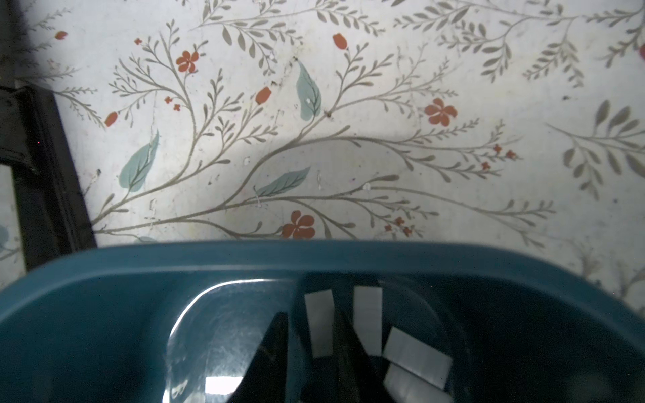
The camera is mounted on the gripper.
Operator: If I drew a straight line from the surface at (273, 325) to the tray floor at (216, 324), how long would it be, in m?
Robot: 0.036 meters
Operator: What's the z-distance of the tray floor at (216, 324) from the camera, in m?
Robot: About 0.103 meters from the camera.
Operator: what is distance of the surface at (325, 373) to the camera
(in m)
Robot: 0.098 meters from the camera.
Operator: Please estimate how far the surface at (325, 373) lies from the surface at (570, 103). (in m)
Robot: The distance is about 0.170 meters.
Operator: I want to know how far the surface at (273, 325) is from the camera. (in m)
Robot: 0.083 meters from the camera.
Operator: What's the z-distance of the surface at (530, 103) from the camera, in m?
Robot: Around 0.114 meters.
